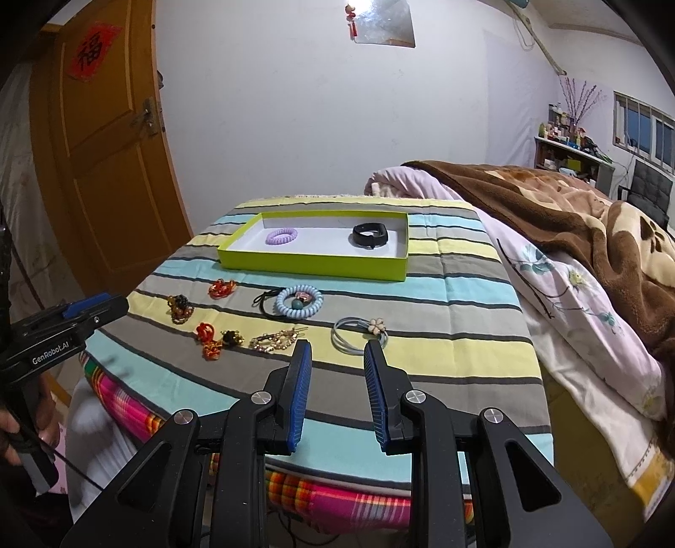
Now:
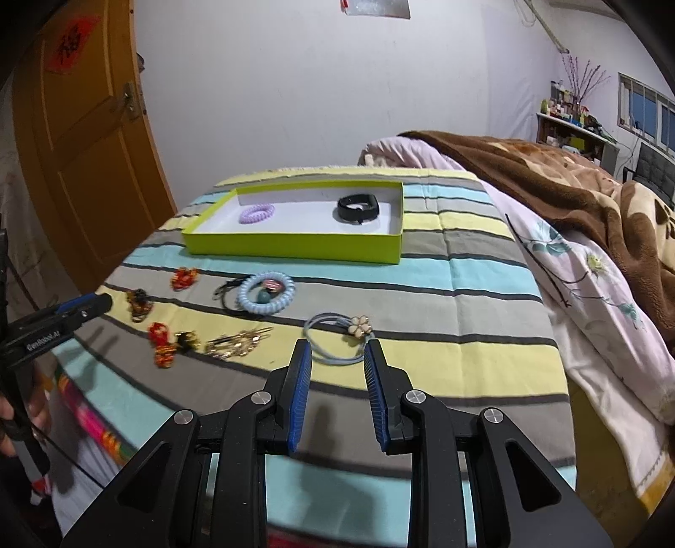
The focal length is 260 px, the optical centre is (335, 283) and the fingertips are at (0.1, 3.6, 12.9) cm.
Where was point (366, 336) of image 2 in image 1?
[381, 333]
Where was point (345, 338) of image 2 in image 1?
[365, 336]
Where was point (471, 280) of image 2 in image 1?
[462, 293]
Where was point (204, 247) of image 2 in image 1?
[238, 263]
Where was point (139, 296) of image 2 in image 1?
[180, 301]
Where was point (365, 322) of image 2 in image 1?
[380, 322]
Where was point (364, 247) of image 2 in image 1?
[376, 267]
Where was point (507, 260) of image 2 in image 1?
[493, 278]
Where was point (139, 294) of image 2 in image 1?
[180, 299]
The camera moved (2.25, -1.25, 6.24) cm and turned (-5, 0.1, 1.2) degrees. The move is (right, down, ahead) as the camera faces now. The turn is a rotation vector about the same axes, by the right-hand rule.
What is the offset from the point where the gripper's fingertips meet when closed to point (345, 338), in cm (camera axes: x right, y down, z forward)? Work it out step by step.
Match in image 1: (365, 336)
Lens distortion: small
Corrected for the turn = (365, 336) rotated by (5, -0.1, -1.2) degrees = (365, 312)
Parallax in y = 312 - 338 = -26 px
Pixels from centre = 312 - 283 = 29 px
Depth = (focal length × move down - pixels from centre × move ahead) / parallax = (260 × (-1.25) - 29 × 6.24) / (-26) = (-325 - 180.96) / (-26) = -505.96 / (-26) = 19.5 cm
Right of the camera = (x - centre x) × depth / focal length = (345 - 335) × 19.5 / 260 = 0.8 cm
Down from the camera = (y - centre y) × depth / focal length = (338 - 283) × 19.5 / 260 = 4.1 cm
From the fingertips = (right, down, depth) - fingertips = (0.8, 4.1, 19.5) - (0.1, 3.6, 12.9) = (0.7, 0.5, 6.6) cm
Between the fingers? no
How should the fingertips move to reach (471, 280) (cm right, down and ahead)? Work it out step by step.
Match in image 1: (462, 293)
Lens distortion: too large to triangulate
Depth ≈ 22.3 cm
Right of the camera ≈ 12.8 cm
Down from the camera ≈ -0.3 cm
From the fingertips = (right, down, depth) - fingertips = (12.8, -0.3, 22.3) - (0.1, 3.6, 12.9) = (12.7, -3.9, 9.4) cm
Between the fingers? no
